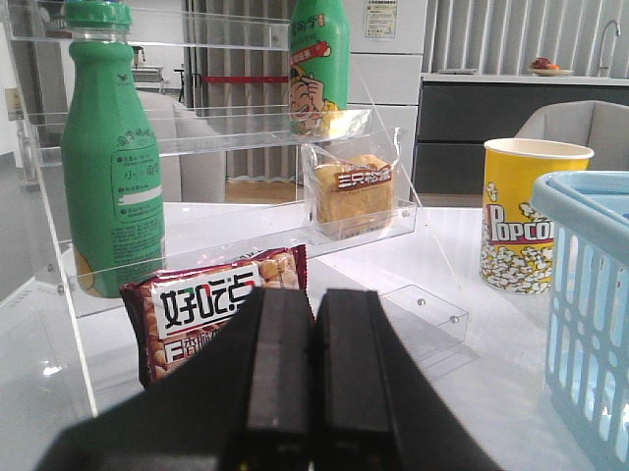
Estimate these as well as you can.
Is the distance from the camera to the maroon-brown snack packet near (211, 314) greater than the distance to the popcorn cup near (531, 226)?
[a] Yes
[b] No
b
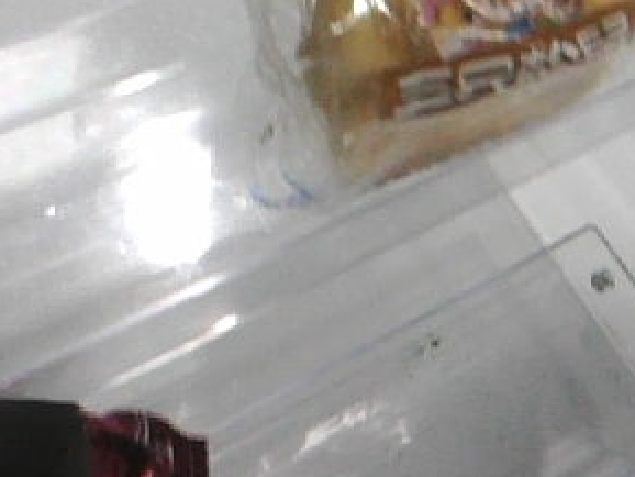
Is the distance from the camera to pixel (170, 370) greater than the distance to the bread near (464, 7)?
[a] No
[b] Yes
b
